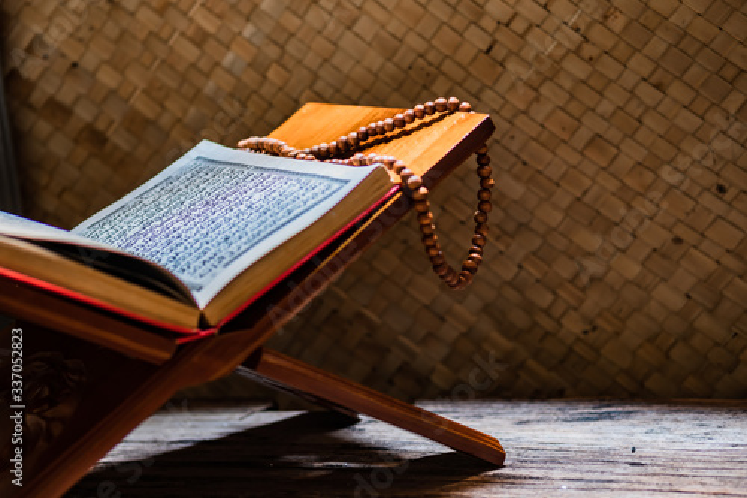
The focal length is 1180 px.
Relative to the camera, the printed page at pixel (220,213) sits at a depth of 65.5 cm.
Of the wood plank at pixel (371,403) and pixel (199,85), the camera is farther from pixel (199,85).
In the comparison between pixel (363,290) and pixel (278,368), the closer to the camera is pixel (278,368).
Looking through the camera, pixel (407,196) is about 65.4 cm away.
